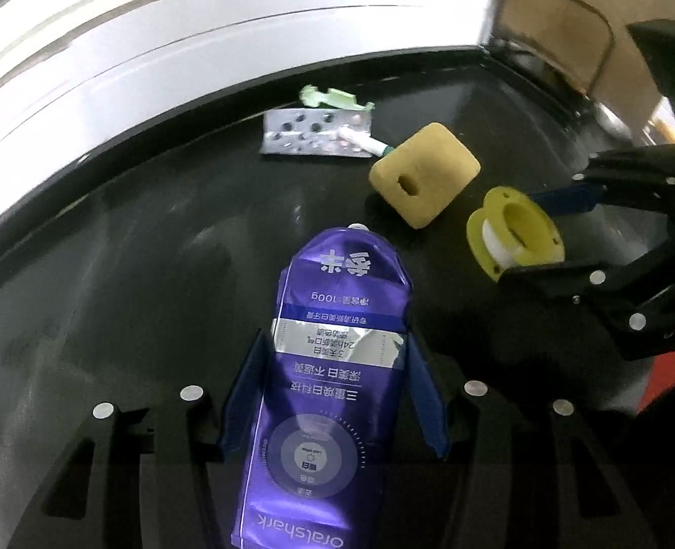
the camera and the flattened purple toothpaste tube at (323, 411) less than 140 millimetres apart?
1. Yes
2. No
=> 1
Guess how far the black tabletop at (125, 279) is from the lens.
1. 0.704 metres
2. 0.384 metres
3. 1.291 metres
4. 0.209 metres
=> 4
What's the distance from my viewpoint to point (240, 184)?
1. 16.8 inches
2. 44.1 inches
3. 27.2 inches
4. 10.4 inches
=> 4
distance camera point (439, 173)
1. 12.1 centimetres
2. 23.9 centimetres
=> 2
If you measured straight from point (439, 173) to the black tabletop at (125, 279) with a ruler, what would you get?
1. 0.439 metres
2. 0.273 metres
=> 2
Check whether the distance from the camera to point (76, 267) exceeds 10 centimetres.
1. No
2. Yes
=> 2
